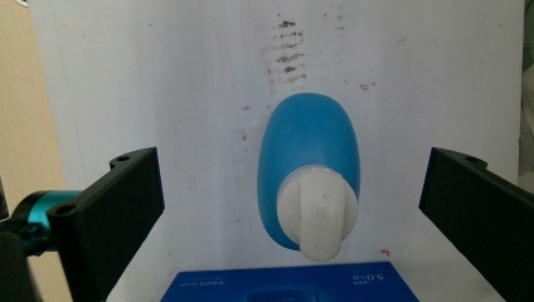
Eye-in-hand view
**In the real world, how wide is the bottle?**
~49 millimeters

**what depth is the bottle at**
~106 millimeters

